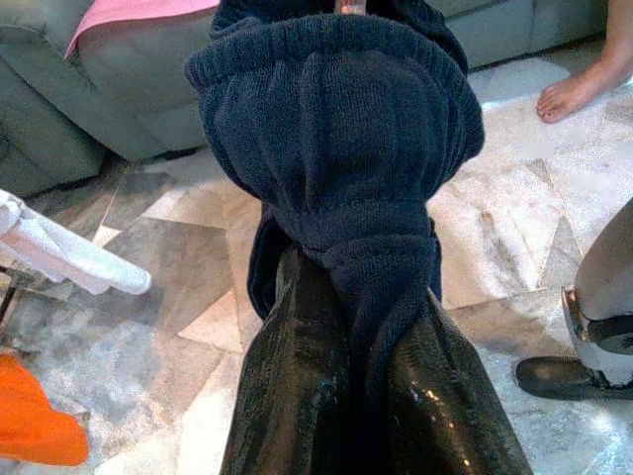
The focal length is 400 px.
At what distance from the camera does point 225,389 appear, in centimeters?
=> ~84.5 centimeters.
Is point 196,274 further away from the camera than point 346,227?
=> Yes.
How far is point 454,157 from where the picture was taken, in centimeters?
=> ~9.1 centimeters.
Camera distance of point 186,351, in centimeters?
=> ~91.9 centimeters.
